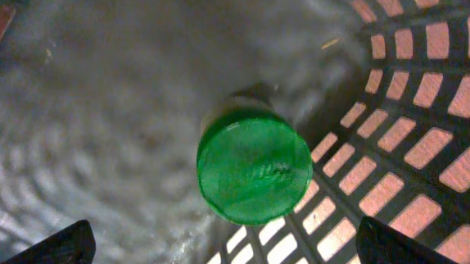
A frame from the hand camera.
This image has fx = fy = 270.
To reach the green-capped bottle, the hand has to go right.
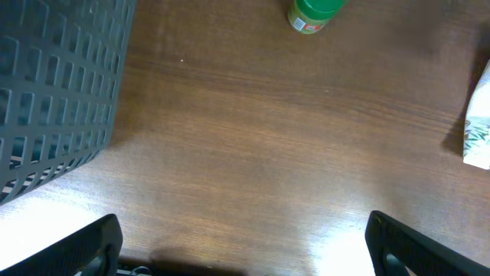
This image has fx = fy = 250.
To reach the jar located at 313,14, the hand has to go right.
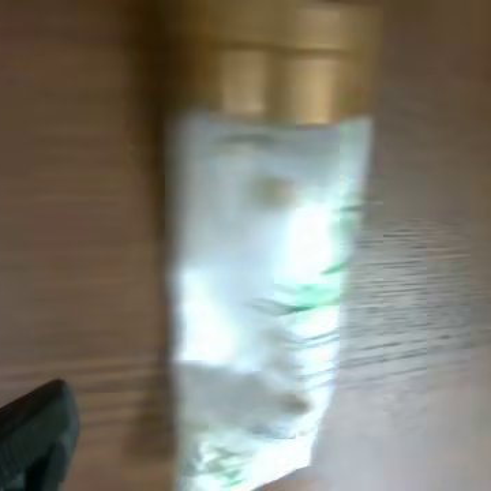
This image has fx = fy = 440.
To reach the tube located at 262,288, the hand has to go left.
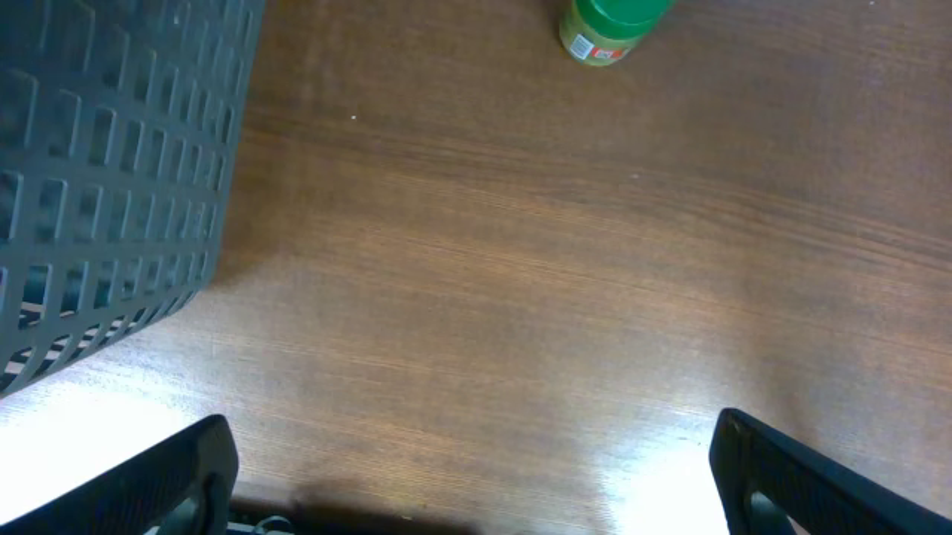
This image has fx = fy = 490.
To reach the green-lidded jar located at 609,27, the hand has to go right.
